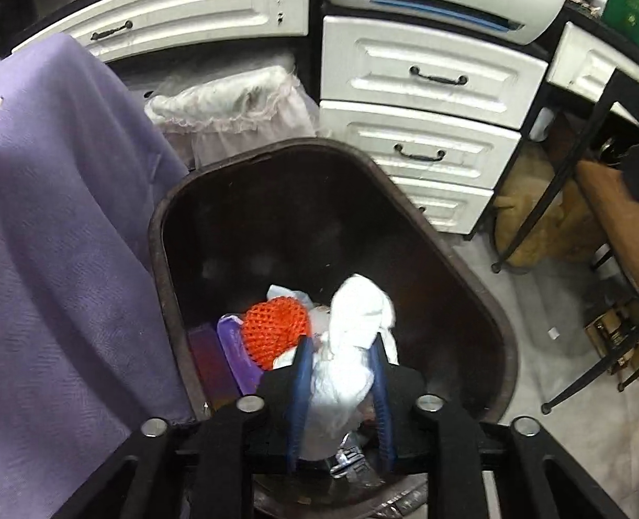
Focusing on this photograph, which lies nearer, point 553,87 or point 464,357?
point 464,357

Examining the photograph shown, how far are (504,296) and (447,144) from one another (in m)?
0.475

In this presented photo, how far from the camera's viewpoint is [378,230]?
300 mm

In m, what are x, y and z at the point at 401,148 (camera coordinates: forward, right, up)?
(0.628, 0.169, 0.233)

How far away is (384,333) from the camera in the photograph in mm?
115

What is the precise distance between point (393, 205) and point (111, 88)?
263 millimetres

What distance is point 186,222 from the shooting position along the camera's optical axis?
10.94 inches

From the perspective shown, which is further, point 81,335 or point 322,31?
point 322,31

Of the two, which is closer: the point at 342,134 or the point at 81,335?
the point at 81,335

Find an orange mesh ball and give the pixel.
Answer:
[273,331]

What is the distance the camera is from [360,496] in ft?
0.457

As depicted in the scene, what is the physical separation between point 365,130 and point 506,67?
0.315 metres

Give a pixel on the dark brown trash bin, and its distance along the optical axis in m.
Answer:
(491,329), 0.198 m

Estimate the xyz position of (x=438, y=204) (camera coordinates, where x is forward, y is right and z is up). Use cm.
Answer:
(74.8, 29.4, 13.7)

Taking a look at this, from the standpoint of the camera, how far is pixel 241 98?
52.7 centimetres

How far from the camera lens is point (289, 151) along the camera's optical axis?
30.0cm

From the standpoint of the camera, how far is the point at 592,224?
68.7 centimetres

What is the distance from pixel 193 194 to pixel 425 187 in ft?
1.882

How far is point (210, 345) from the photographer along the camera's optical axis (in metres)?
0.269
